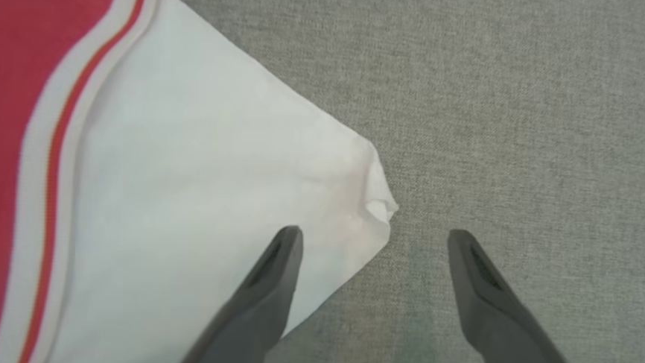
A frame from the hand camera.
- is the camera less than 24 cm away from point (163, 152)
Yes or no?
- Yes
- Tell me the distance from the camera to point (264, 291). Answer in cm.
- Roughly 8.1 cm
- What's the distance from my viewpoint to point (534, 106), in cm?
- Roughly 14.6 cm
- Tell me the distance from the viewpoint to point (91, 48). Answer in cm.
- Roughly 13.2 cm
- Distance of point (430, 297) from the lens, in cm?
- Roughly 13.1 cm
- Guess how far point (415, 250) is from the lens. Answer in cm.
- Roughly 13.3 cm
